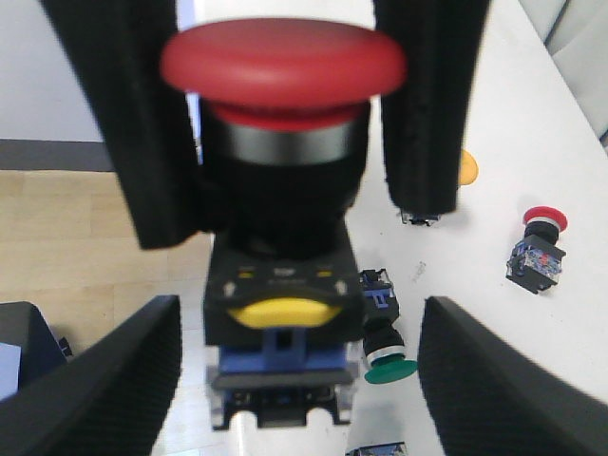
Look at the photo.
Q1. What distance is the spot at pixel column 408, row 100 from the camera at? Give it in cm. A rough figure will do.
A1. 8 cm

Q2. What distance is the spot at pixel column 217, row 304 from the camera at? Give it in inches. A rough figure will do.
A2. 4 in

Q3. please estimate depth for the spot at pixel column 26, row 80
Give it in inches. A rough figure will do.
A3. 40 in

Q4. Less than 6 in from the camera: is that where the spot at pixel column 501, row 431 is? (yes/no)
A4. Yes

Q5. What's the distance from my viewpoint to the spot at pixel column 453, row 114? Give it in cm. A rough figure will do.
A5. 8 cm

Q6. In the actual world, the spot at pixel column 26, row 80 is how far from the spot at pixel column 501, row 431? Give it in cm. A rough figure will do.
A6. 118 cm

